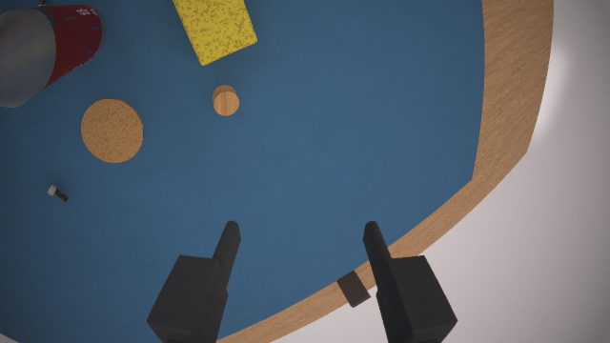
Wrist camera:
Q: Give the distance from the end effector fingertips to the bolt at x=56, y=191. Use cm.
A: 35.1 centimetres
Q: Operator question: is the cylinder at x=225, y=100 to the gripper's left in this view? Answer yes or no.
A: Yes
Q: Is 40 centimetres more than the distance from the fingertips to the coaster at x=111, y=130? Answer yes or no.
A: Yes
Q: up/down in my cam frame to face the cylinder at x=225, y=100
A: Up
